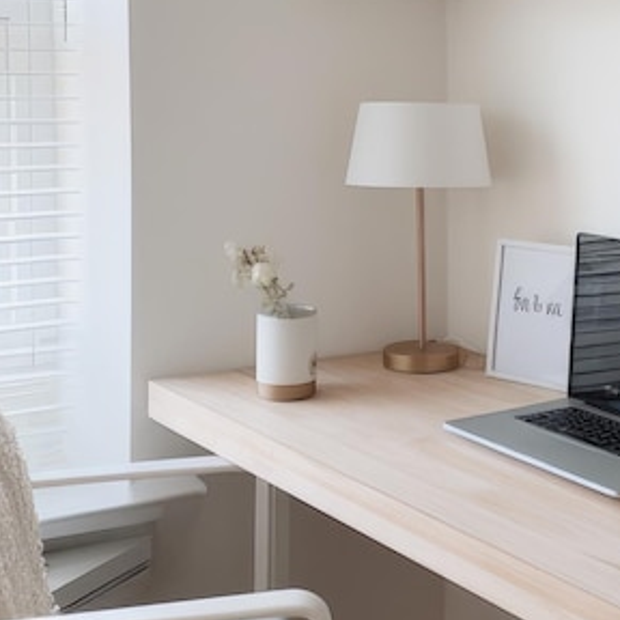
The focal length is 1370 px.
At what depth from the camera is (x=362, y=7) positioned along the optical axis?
2.48 meters

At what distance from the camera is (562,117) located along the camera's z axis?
2292mm

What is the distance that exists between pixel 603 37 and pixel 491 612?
1095mm

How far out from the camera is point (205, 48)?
7.67ft

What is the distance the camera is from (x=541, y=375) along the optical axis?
2231 millimetres

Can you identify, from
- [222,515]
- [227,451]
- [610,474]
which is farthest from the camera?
[222,515]

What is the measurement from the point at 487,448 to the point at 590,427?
161 millimetres

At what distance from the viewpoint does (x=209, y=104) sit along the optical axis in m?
2.36

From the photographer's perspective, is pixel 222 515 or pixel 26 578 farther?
pixel 222 515

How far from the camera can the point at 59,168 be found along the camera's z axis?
2406 mm

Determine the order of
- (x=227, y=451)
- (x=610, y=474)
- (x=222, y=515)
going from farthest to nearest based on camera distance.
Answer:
(x=222, y=515) → (x=227, y=451) → (x=610, y=474)

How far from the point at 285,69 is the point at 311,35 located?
82mm

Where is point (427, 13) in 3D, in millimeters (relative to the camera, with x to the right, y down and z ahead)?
(221, -560, 2552)

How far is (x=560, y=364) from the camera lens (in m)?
2.20

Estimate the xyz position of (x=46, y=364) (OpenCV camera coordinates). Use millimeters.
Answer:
(-462, 95, 2468)

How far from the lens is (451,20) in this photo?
8.40ft

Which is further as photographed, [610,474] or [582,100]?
[582,100]

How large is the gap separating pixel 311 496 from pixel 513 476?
11.0 inches

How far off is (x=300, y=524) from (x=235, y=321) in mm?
398

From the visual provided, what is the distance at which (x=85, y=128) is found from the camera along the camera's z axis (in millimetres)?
2408

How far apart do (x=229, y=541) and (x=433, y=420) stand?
0.58 metres

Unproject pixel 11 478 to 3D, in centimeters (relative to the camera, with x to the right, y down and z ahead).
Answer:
(-39, 22, 184)

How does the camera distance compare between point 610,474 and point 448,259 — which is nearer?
point 610,474
